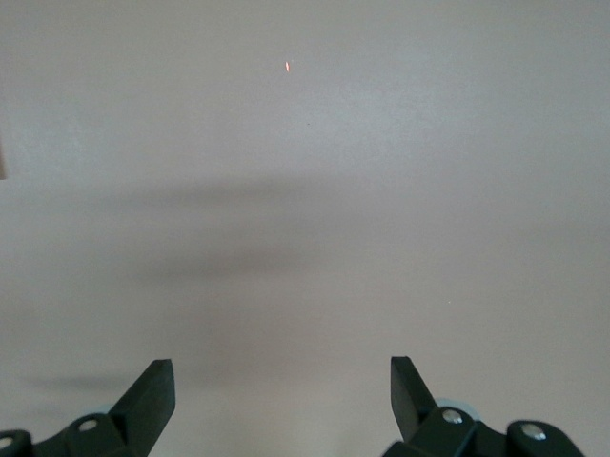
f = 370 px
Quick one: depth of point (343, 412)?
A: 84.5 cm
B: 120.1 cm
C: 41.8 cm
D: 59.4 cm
D

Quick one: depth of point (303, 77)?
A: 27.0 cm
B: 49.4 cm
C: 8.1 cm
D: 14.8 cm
B

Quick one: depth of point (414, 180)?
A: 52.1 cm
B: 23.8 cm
A

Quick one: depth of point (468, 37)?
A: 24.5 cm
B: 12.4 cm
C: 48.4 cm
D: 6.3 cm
C

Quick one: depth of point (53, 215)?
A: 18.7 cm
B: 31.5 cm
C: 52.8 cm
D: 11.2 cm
C

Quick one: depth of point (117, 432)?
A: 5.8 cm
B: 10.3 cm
B

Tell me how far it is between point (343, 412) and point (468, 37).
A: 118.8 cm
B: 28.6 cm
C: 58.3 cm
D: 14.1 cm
C

